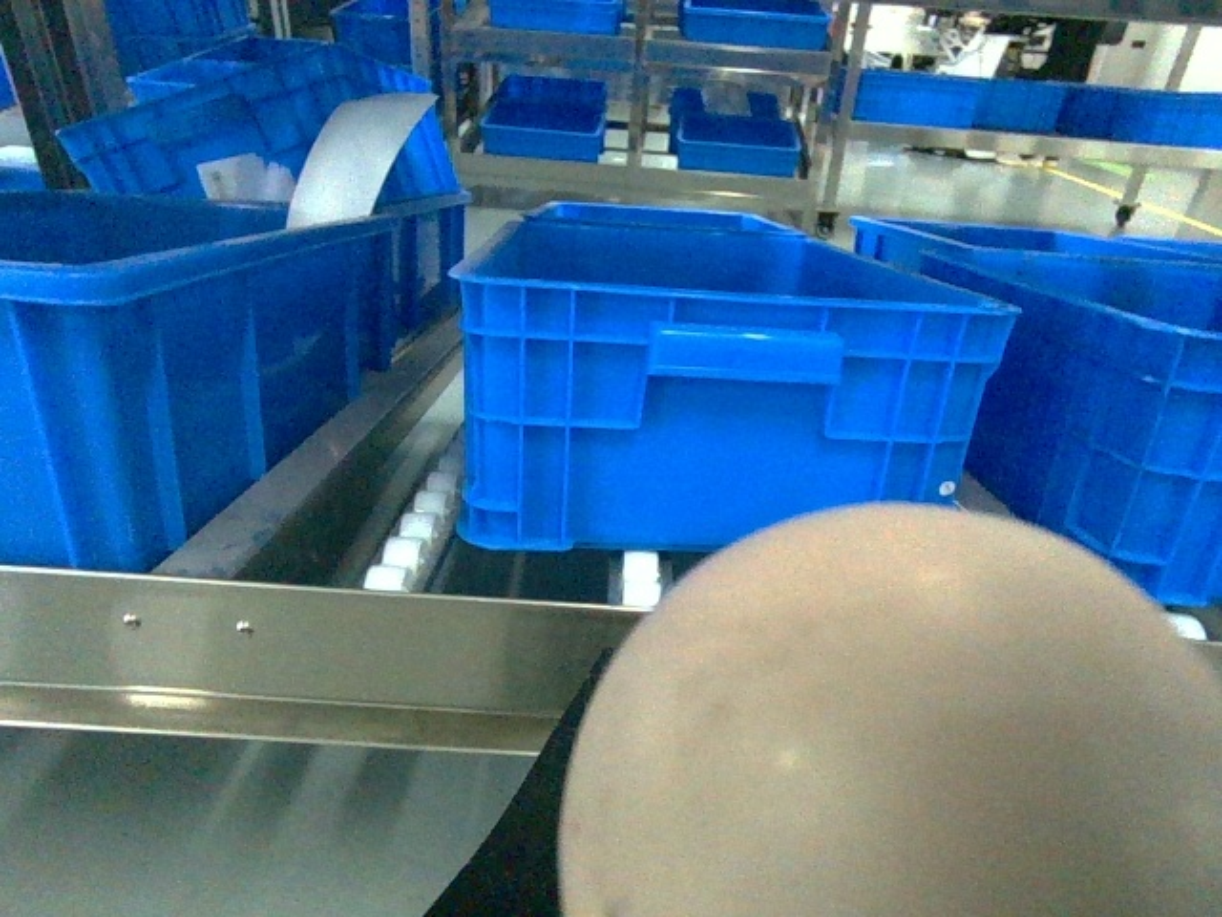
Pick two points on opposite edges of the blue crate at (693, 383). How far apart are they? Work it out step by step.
Actual size ≈ 30.0 cm
Edges: (466, 383), (984, 383)
Apparent size = 984 - 466 = 518 px
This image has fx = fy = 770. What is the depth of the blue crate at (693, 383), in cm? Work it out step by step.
Distance = focal length * actual size / apparent size = 770 * 30.0 / 518 = 44.6 cm
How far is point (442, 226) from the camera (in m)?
0.947
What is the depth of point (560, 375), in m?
0.431
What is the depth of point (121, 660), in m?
0.408
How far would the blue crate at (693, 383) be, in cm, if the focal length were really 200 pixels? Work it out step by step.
Distance = focal length * actual size / apparent size = 200 * 30.0 / 518 = 11.6 cm
